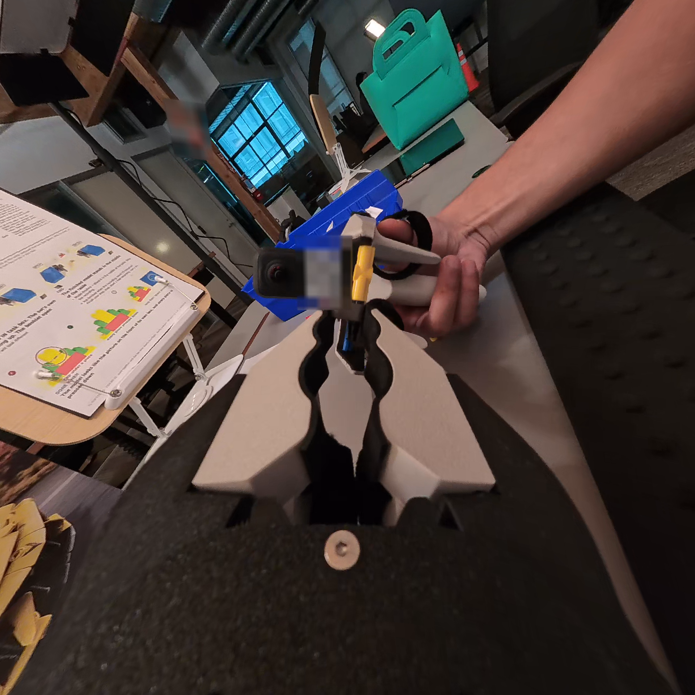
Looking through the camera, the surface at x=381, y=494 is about 8.3 inches away.
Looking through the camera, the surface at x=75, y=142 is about 145.2 inches away.
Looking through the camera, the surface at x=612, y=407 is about 5.8 inches away.
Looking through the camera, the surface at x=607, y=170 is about 9.5 inches away.
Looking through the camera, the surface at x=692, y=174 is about 10.3 inches away.
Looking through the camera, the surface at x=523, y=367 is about 8.4 inches away.
